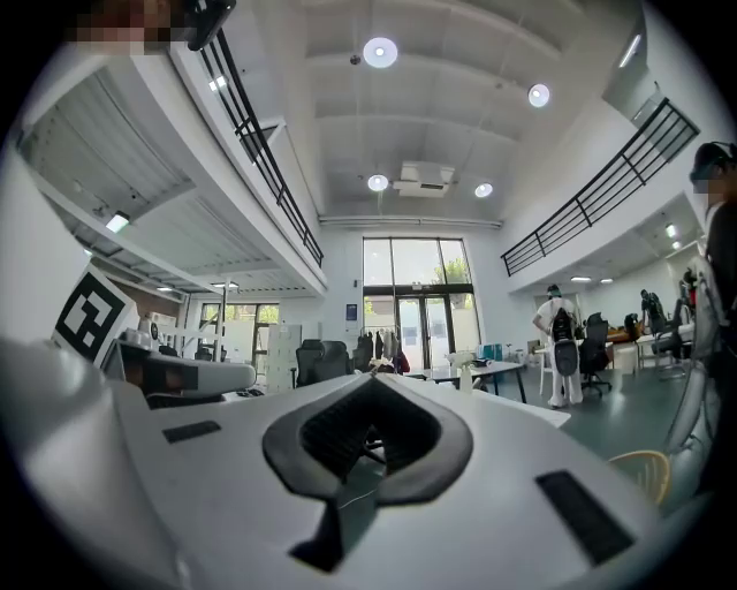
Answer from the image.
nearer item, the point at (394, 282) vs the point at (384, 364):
the point at (384, 364)
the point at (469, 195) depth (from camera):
5.01 m
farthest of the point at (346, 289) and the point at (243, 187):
the point at (346, 289)
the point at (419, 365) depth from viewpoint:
4.54 m
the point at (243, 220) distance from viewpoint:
1.60 m
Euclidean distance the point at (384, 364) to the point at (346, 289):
2.26 m
